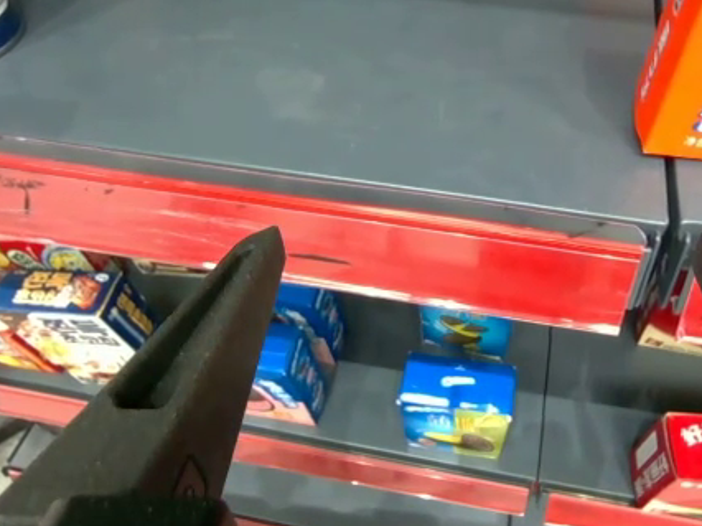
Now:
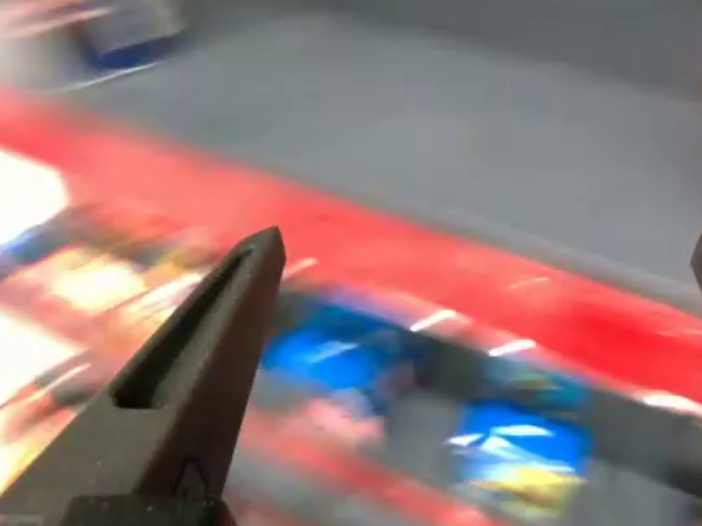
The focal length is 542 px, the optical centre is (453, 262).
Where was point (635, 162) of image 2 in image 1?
[505, 89]
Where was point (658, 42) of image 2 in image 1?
out of view
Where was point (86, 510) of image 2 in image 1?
on the gripper
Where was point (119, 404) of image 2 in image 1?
on the gripper
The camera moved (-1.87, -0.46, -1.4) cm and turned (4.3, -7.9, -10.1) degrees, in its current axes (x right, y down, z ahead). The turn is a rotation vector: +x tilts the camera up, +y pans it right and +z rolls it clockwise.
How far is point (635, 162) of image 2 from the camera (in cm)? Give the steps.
In image 1: (505, 89)
Lens distortion: small
Without the rotation = (505, 89) rotated by (-4.3, 7.9, 10.1) degrees = (606, 147)
Parallax in x = 606 − 635 = -29 px
Pixels from centre = 606 − 453 = 153 px
Depth = (focal length × move right − pixels from centre × move ahead) ÷ parallax = (542 × (-1.87) − 153 × (-1.4)) ÷ (-29) = (-1013.54 − (-214.2)) ÷ (-29) = -799.34 ÷ (-29) = 27.6 cm
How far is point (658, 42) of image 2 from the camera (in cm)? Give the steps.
In image 1: out of view, so can't triangulate
Depth by eye ≈ 33.6 cm
